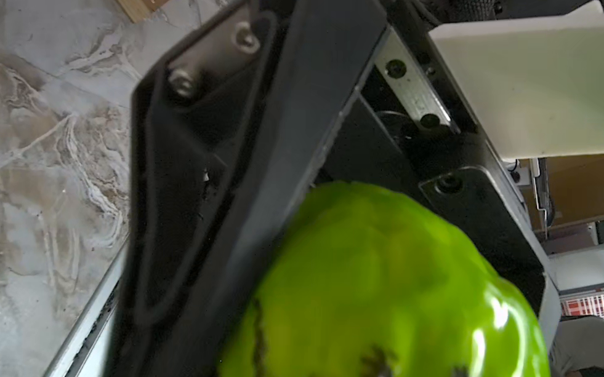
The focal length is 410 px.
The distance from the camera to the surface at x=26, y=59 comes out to 0.36 m.
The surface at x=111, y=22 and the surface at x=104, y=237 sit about 0.20 m from each other.
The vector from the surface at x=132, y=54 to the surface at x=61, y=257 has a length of 0.21 m.
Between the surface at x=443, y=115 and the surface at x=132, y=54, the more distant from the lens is the surface at x=132, y=54.
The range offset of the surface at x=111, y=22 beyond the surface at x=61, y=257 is 0.08 m.
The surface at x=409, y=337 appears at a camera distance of 0.06 m.
